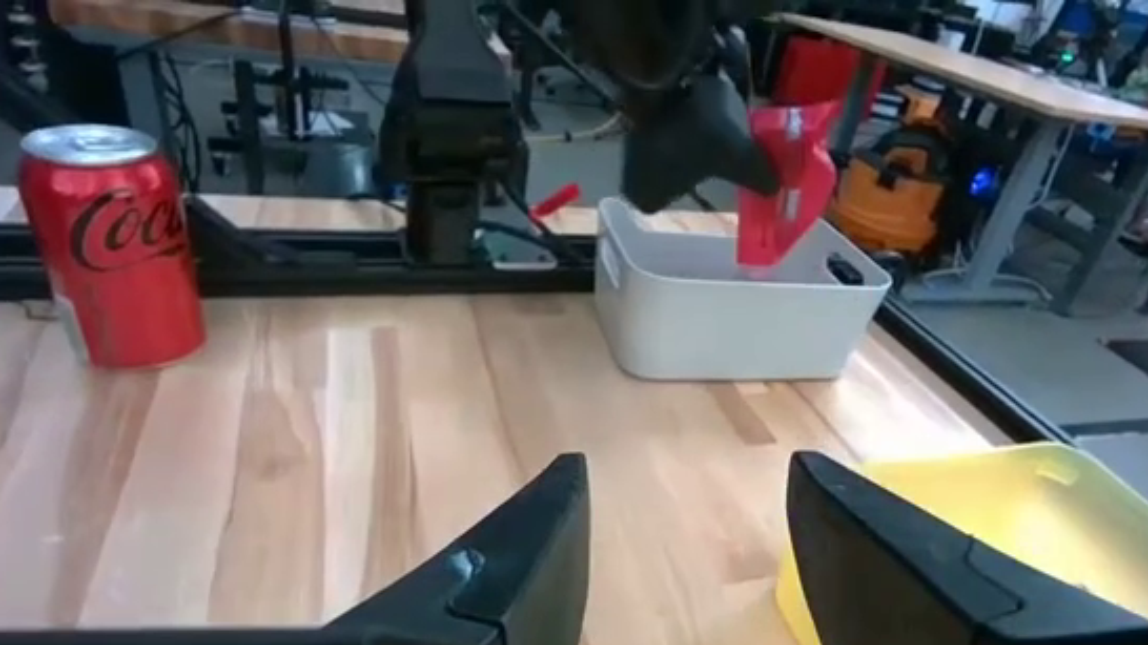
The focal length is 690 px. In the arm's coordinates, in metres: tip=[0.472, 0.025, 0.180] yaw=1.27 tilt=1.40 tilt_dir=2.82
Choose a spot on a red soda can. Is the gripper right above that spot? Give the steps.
Red soda can: pixel (101, 198)
Spot straight below the gripper: below the picture
Offset right in the picture ≈ -0.269 m
Offset up in the picture ≈ 0.241 m
Picture right, in the arm's axes = (cos(yaw), sin(yaw)) = (cos(1.27), sin(1.27)) = (0.296, 0.955)
Picture up, in the arm's axes = (-sin(yaw), cos(yaw)) = (-0.955, 0.296)
Move = offset right * picture right + offset up * picture up = -0.269 * (0.296, 0.955) + 0.241 * (-0.955, 0.296) = (-0.310, -0.186) m
Goal = tip + move = (0.472, 0.025) + (-0.310, -0.186) = (0.162, -0.161) m
Length of the move = sqrt((-0.310)^2 + (-0.186)^2) = 0.362 m
Lined up (within 0.02 m)? 0.362 >= 0.02, so no
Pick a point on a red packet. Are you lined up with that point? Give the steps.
Red packet: pixel (793, 129)
Spot straight below the gripper: below the picture
Offset right in the picture ≈ 0.070 m
Offset up in the picture ≈ 0.311 m
Picture right, in the arm's axes = (cos(yaw), sin(yaw)) = (cos(1.27), sin(1.27)) = (0.296, 0.955)
Picture up, in the arm's axes = (-sin(yaw), cos(yaw)) = (-0.955, 0.296)
Move = offset right * picture right + offset up * picture up = 0.070 * (0.296, 0.955) + 0.311 * (-0.955, 0.296) = (-0.276, 0.159) m
Goal = tip + move = (0.472, 0.025) + (-0.276, 0.159) = (0.196, 0.184) m
Length of the move = sqrt((-0.276)^2 + 0.159^2) = 0.319 m
Lined up (within 0.02 m)? 0.319 >= 0.02, so no
